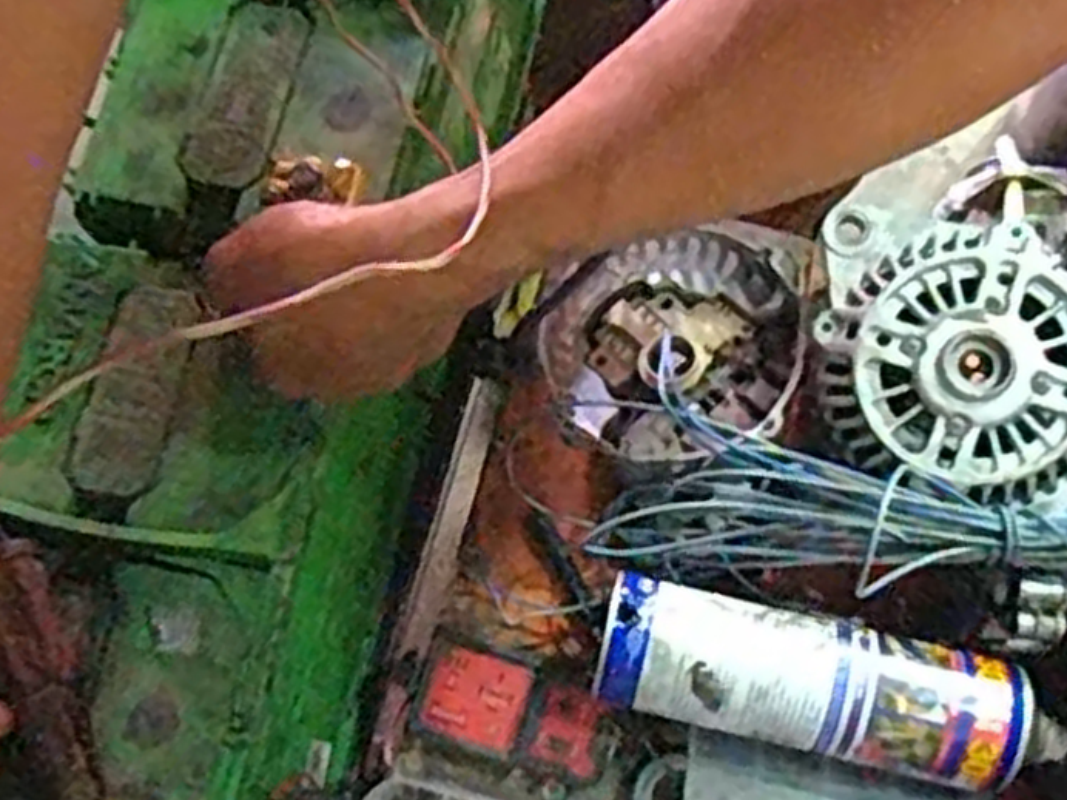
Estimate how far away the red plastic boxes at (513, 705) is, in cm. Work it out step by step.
Edges: (422, 685), (607, 742)
Physical span ≈ 10.4 cm
Apparent span = √((607 − 422)² + (742 − 685)²) = 194 px
Focal length ≈ 1140 px
Distance = focal length × physical span ÷ apparent span = 1140 × 10.4 ÷ 194 = 61.1 cm
